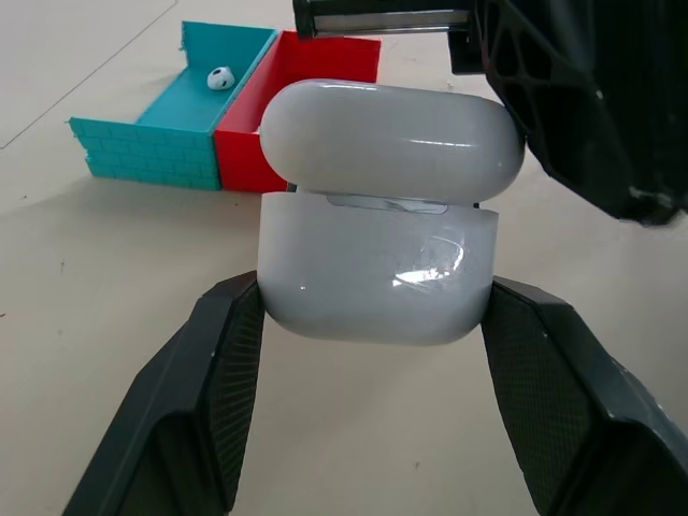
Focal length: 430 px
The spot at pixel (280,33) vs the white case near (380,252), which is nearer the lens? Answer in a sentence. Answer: The nearer one is the white case near (380,252).
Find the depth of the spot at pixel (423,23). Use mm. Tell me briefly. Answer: 107 mm, roughly.
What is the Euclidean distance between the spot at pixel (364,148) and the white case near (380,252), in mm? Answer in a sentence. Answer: It comes to 20 mm.
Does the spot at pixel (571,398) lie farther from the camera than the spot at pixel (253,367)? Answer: nope
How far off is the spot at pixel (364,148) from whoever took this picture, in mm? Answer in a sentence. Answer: That's 80 mm.
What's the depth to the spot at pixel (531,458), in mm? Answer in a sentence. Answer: Its depth is about 71 mm.
